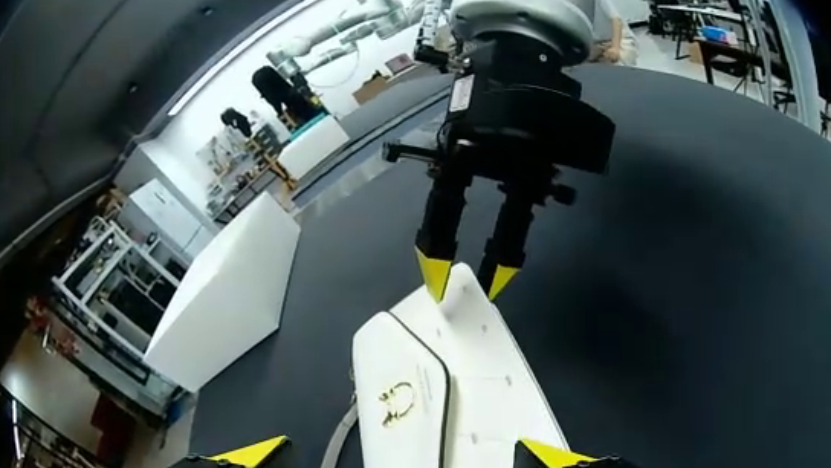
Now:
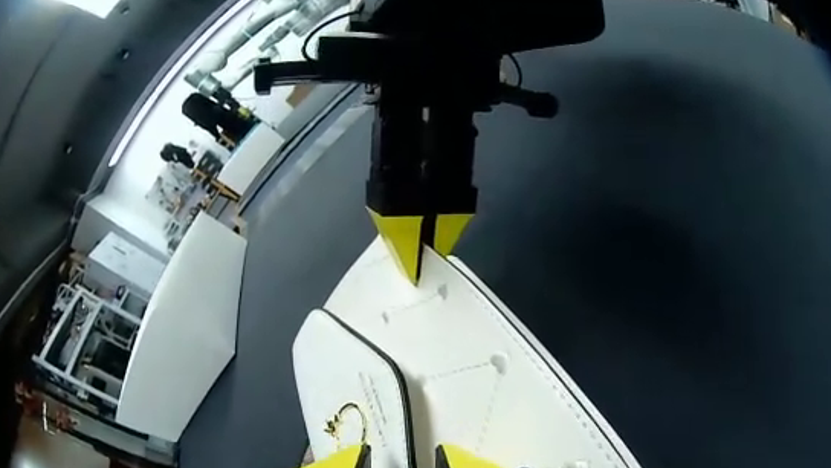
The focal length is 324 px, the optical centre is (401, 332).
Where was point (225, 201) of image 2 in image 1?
[272, 176]
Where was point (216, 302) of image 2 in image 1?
[268, 278]
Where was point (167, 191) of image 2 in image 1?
[218, 153]
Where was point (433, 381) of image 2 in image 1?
[460, 383]
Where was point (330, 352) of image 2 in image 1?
[393, 344]
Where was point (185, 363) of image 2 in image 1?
[229, 325]
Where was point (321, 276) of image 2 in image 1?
[376, 285]
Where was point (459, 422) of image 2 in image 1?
[478, 411]
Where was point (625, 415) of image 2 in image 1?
[581, 437]
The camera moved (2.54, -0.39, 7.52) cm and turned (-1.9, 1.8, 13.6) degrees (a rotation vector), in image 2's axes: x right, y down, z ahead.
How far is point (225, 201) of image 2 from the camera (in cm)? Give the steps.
In image 1: (272, 176)
Lens distortion: too large to triangulate
Depth by eye ~ 424.5 cm
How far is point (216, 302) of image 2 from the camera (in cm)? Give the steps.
In image 1: (268, 278)
Lens distortion: too large to triangulate
Depth by eye ~ 48.0 cm
